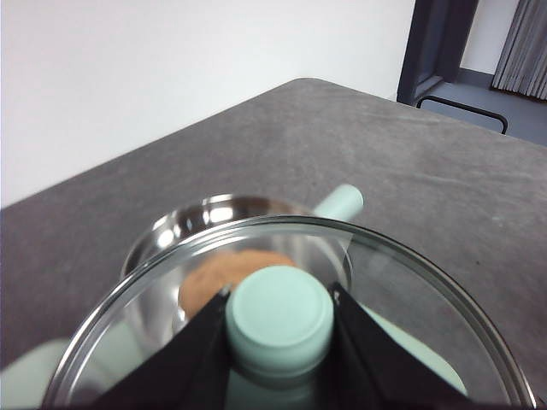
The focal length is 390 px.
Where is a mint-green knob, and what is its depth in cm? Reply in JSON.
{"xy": [279, 319], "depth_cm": 10.1}
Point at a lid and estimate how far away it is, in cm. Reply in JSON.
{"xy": [413, 299], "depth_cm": 16.6}
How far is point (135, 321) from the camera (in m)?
0.158
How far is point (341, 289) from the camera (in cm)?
11.4
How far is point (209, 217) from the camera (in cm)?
31.4
